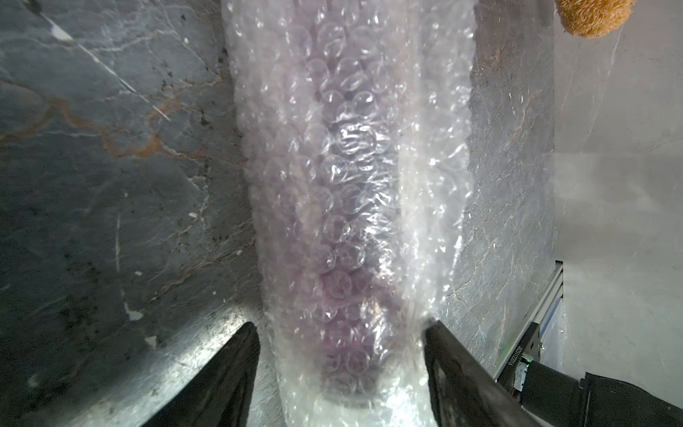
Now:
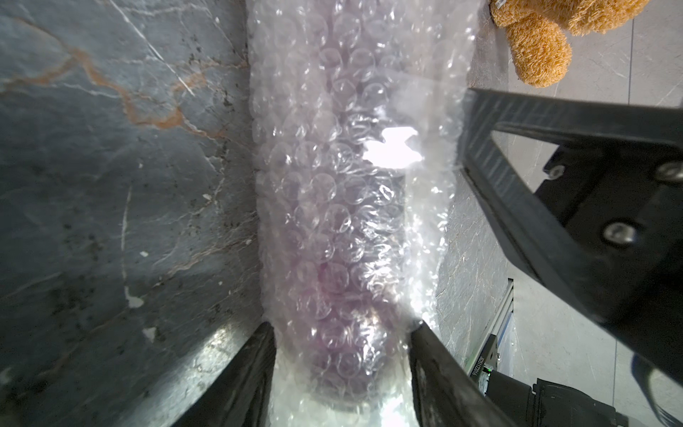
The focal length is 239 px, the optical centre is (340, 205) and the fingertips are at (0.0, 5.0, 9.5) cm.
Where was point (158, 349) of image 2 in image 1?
[160, 354]
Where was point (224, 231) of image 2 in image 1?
[214, 244]
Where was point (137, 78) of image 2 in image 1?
[113, 114]
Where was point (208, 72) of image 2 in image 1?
[182, 94]
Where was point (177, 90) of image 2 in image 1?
[153, 118]
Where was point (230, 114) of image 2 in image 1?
[209, 132]
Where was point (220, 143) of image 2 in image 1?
[201, 162]
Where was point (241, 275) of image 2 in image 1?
[234, 284]
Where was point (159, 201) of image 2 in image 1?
[147, 225]
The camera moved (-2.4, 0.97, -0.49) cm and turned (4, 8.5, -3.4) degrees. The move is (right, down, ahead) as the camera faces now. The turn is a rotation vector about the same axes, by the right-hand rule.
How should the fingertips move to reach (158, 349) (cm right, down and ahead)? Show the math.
Same point in image 1: (160, 354)
Lens distortion: small
Corrected for the turn = (160, 354) rotated by (-4, -8.5, 3.4) degrees = (73, 388)
Shift in x = 73 − 158 = -85 px
Pixels from centre = 73 − 340 = -267 px
Depth = (focal length × move right − pixels from centre × move ahead) / shift = (239 × (-2.4) − (-267) × (-0.49)) / (-85) = (-573.6 − 130.83) / (-85) = -704.43 / (-85) = 8.3 cm
Right of the camera ≈ -6.3 cm
Down from the camera ≈ 4.7 cm
Offset = (right, down, depth) − fingertips = (-6.3, 4.7, 8.3) − (0.0, 5.0, 9.5) = (-6.3, -0.3, -1.2) cm
Between the fingers? no
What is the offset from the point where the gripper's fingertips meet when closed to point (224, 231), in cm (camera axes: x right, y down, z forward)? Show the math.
Same point in image 1: (214, 244)
Lens distortion: small
Corrected for the turn = (214, 244) rotated by (-4, -8.5, 3.4) degrees = (159, 257)
Shift in x = 159 − 224 = -65 px
Pixels from centre = 159 − 340 = -181 px
Depth = (focal length × move right − pixels from centre × move ahead) / shift = (239 × (-2.4) − (-181) × (-0.49)) / (-65) = (-573.6 − 88.69) / (-65) = -662.29 / (-65) = 10.2 cm
Right of the camera = (x − centre x) × depth / focal length = (224 − 340) × 10.2 / 239 = -5.0 cm
Down from the camera = (y − centre y) × depth / focal length = (231 − 205) × 10.2 / 239 = 1.1 cm
Offset = (right, down, depth) − fingertips = (-5.0, 1.1, 10.2) − (0.0, 5.0, 9.5) = (-5.0, -3.9, 0.7) cm
Between the fingers? no
